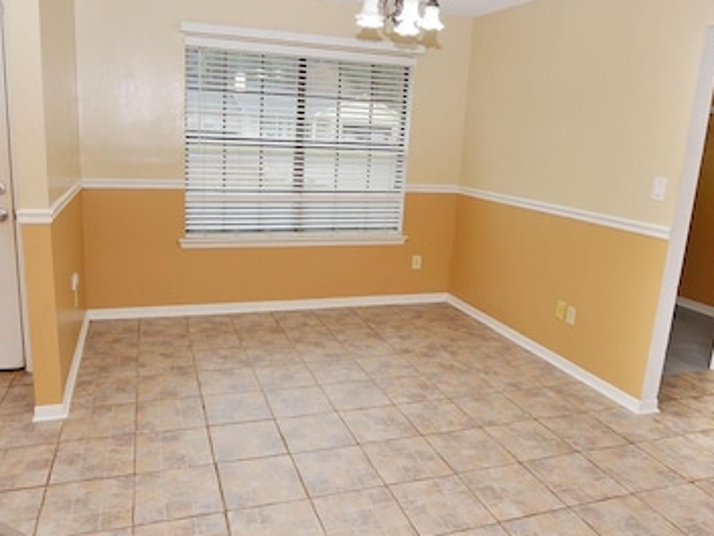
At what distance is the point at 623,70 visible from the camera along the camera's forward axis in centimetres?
324

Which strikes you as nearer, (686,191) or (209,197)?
(686,191)

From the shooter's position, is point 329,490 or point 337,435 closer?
point 329,490

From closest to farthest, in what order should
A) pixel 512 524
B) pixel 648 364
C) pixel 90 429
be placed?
pixel 512 524, pixel 90 429, pixel 648 364

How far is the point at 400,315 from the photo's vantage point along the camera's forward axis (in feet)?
15.1

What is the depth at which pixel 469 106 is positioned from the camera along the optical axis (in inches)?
184

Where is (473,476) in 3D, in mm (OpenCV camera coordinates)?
(507, 915, 2532)

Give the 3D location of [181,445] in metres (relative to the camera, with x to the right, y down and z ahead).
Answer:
(-0.83, 0.83, 2.59)

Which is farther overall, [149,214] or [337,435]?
[149,214]

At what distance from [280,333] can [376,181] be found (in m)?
1.50

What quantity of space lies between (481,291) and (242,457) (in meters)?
2.63

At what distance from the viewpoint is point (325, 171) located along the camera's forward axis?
4.44m

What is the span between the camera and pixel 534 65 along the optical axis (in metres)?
3.92

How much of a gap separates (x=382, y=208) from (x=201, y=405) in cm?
236

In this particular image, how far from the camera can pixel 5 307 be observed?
9.93 feet

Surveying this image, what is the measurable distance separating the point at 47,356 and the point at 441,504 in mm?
1947

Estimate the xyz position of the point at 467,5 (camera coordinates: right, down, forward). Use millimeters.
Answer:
(804, -1944, 4098)

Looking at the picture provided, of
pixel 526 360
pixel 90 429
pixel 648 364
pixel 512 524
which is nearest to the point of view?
pixel 512 524

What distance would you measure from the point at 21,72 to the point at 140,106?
5.09 ft

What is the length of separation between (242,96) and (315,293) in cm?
166

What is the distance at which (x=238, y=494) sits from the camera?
2.29m

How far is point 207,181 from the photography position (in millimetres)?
4130

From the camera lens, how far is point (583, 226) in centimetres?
357
